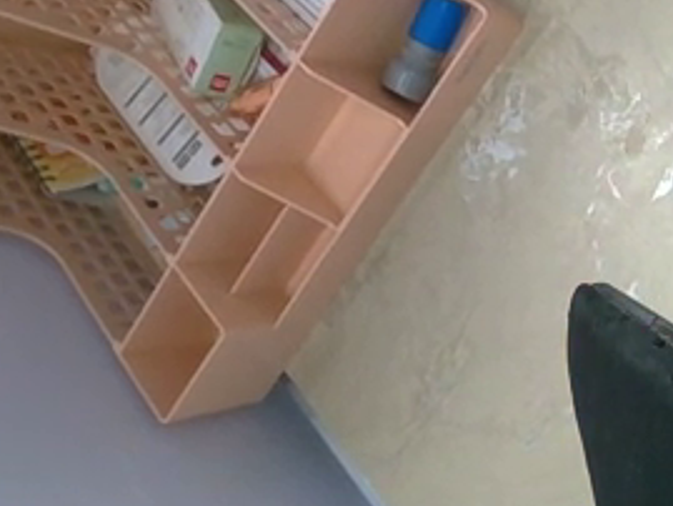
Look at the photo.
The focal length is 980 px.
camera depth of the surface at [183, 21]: 662 millimetres
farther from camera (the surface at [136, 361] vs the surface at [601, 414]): the surface at [136, 361]
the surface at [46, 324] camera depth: 667 millimetres
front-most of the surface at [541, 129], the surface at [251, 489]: the surface at [541, 129]
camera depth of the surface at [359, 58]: 582 millimetres
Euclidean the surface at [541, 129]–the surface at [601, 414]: 444 millimetres
